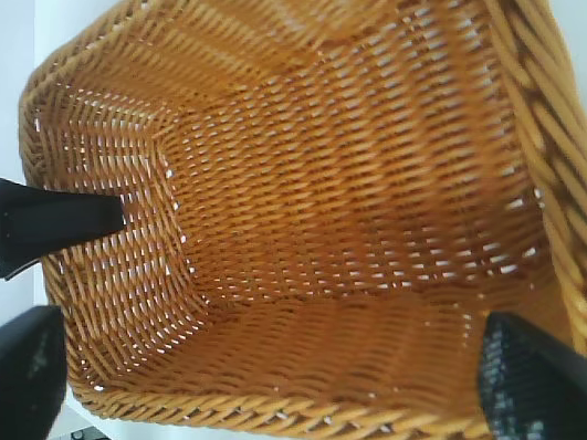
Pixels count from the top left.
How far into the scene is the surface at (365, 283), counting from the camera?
308 mm.
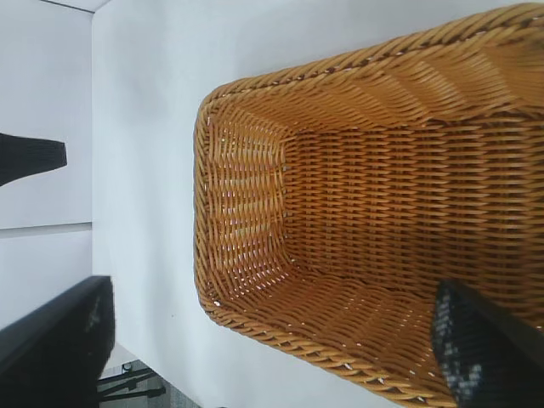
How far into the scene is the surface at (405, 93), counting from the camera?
253 mm.
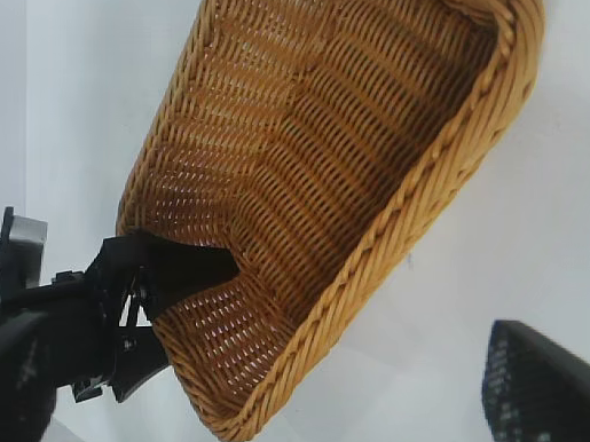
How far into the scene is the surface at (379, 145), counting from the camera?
331 mm.
